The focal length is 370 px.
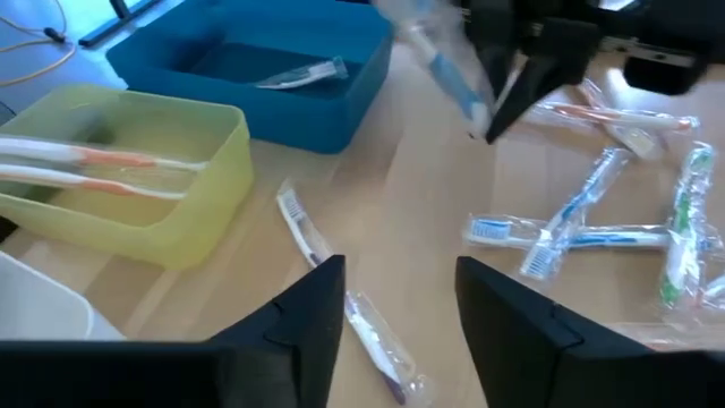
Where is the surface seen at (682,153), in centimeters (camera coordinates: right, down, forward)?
(30.1, -5.1, 34.4)

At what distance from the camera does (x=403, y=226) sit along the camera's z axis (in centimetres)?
30.2

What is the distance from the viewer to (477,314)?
8.9cm

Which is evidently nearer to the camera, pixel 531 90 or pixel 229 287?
pixel 531 90

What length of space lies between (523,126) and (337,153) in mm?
195

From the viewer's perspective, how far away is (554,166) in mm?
339

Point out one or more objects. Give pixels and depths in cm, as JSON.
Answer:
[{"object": "purple toothbrush", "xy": [372, 339], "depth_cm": 23.3}]

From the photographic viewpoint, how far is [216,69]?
45.9 centimetres

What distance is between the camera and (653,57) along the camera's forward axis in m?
0.206

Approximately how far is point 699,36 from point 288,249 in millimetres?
278

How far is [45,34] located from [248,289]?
3.131m

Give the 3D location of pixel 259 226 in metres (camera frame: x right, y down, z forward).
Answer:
(-0.088, 0.015, 0.305)

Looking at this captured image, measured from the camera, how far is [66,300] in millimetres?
183

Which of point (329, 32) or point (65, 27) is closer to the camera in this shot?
point (329, 32)

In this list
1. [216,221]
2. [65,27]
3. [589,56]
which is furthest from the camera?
[65,27]

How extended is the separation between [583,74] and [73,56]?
2871 millimetres

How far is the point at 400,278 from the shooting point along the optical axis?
27.1 centimetres

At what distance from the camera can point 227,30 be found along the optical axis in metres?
0.492
